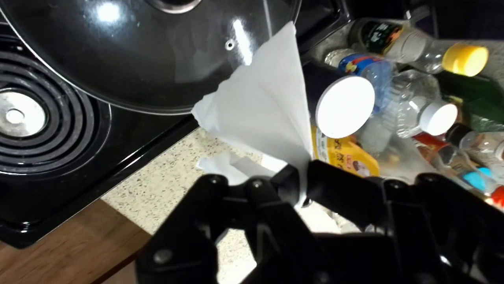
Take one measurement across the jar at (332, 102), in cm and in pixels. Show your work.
Actual size ≈ 7.9 cm
Edge pixels: (322, 132), (343, 72)
Size in pixels = √((343 - 322)² + (132 - 72)²) = 64 px
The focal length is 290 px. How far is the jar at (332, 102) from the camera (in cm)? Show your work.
Depth = focal length × actual size / size in pixels = 290 × 7.9 / 64 = 35.8 cm
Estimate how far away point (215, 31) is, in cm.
33.8
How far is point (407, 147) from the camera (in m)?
0.44
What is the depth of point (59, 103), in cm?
33.2
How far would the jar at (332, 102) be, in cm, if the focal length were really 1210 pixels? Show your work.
Depth = focal length × actual size / size in pixels = 1210 × 7.9 / 64 = 149.4 cm
